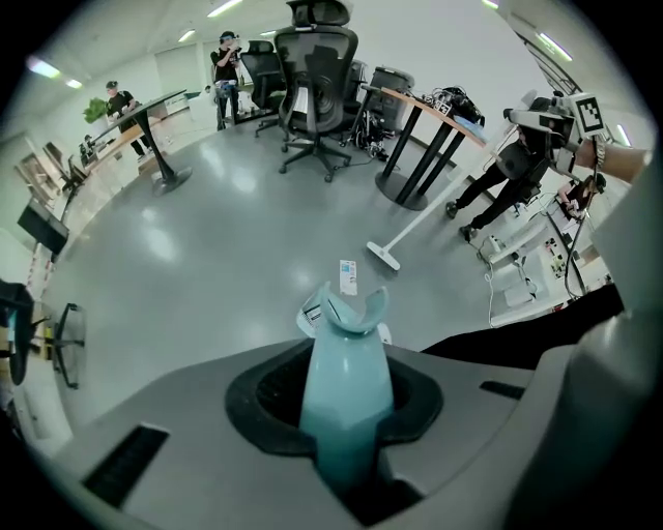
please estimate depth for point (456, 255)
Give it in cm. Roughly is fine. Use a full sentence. The distance between the lens and point (456, 255) is 117 centimeters.
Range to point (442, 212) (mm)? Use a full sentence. The depth of point (442, 212) is 1415 millimeters.
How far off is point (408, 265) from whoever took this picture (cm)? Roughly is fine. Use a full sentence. In this image, the depth of point (408, 265) is roughly 100 centimeters.
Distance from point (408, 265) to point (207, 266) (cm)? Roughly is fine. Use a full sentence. Point (207, 266) and point (408, 265) sit about 125 centimeters from each other.
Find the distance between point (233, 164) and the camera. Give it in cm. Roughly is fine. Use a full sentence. From where the picture was taken, point (233, 164) is about 117 centimeters away.
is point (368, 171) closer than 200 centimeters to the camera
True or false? true
